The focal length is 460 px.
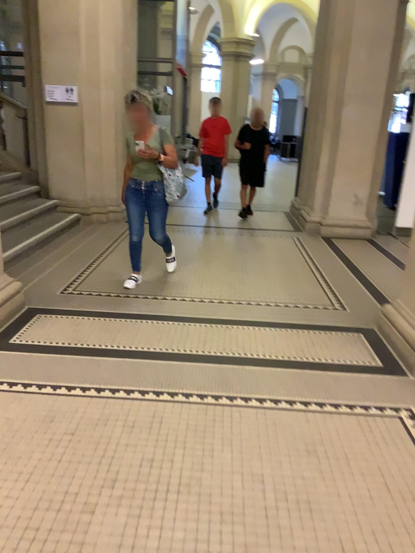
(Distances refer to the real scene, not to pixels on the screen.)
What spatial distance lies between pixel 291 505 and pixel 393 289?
10.2ft

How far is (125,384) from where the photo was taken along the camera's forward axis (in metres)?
2.57

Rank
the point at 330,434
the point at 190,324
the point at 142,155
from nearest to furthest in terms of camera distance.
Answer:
the point at 330,434 < the point at 190,324 < the point at 142,155

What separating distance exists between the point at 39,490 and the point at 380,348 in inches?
91.0

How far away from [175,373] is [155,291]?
4.62ft

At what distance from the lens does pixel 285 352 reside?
3.06m

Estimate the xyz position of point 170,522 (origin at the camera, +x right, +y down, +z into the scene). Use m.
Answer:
(-0.13, 0.92, 1.68)

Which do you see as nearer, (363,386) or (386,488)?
(386,488)

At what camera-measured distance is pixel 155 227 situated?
13.6ft

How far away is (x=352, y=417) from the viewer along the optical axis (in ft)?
7.82

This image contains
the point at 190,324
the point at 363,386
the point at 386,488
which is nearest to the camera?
the point at 386,488

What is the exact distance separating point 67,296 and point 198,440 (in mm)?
2122

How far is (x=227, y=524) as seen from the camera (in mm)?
1675

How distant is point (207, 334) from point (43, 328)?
116 centimetres

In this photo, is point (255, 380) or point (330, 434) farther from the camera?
point (255, 380)

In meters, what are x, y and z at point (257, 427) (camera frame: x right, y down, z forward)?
(0.25, 0.77, 2.24)

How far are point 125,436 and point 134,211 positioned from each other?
248 centimetres

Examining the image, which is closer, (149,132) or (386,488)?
(386,488)

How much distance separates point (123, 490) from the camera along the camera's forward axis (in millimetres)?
1820

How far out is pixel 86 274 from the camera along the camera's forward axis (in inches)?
172

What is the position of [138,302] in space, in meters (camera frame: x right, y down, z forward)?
(-0.56, 0.26, 3.79)

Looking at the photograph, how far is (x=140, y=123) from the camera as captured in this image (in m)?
4.00

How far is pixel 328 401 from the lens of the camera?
2502mm
